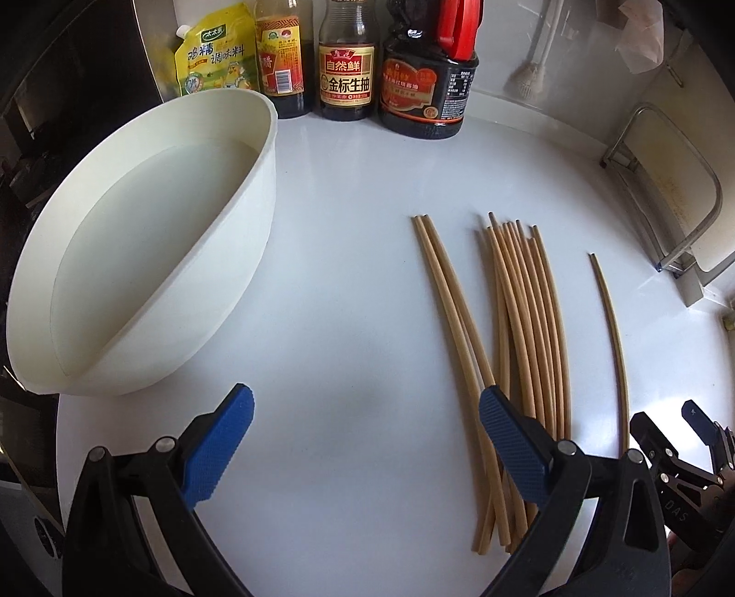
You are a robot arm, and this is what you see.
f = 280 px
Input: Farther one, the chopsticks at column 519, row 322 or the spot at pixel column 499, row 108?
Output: spot at pixel column 499, row 108
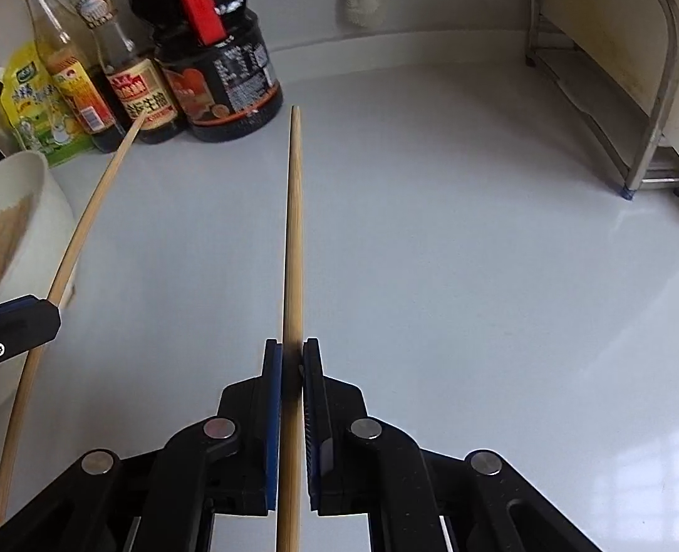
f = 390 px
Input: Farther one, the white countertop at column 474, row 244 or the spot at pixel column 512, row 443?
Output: white countertop at column 474, row 244
